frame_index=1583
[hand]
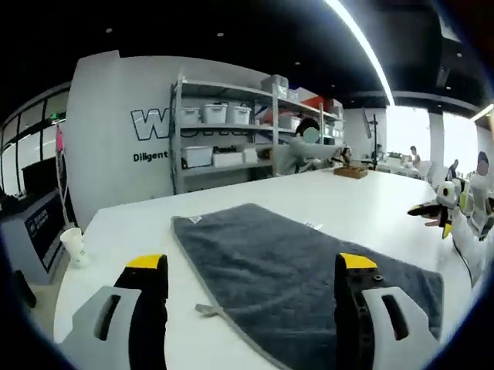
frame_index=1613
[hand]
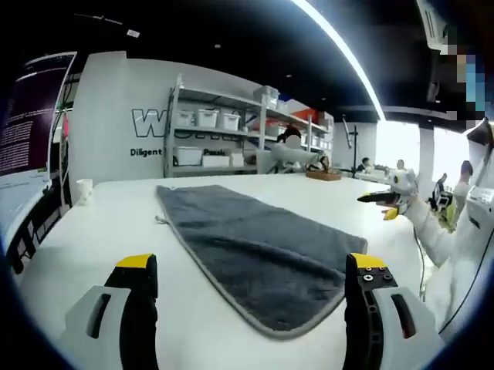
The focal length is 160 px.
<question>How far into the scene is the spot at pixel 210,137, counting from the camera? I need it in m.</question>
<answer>2.83 metres</answer>
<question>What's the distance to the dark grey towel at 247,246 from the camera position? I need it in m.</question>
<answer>0.27 metres</answer>
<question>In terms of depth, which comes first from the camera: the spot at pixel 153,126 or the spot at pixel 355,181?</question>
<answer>the spot at pixel 355,181</answer>
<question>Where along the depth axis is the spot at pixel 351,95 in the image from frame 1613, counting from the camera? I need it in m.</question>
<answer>3.24 metres</answer>
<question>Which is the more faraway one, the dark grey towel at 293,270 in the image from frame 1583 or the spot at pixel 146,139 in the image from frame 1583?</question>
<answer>the spot at pixel 146,139 in the image from frame 1583</answer>
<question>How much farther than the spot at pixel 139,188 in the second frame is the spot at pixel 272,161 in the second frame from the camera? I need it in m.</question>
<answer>1.22 metres</answer>
